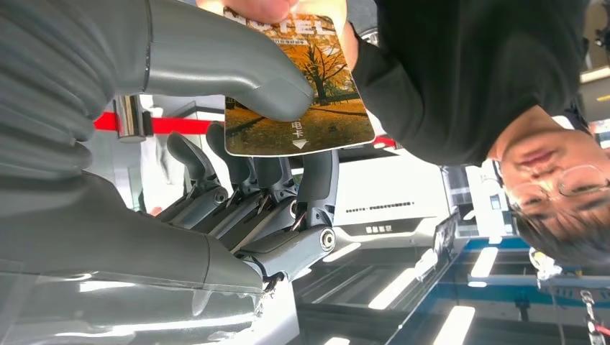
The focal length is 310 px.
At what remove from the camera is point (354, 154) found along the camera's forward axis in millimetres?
1046

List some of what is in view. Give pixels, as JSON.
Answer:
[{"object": "card", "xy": [334, 119]}]
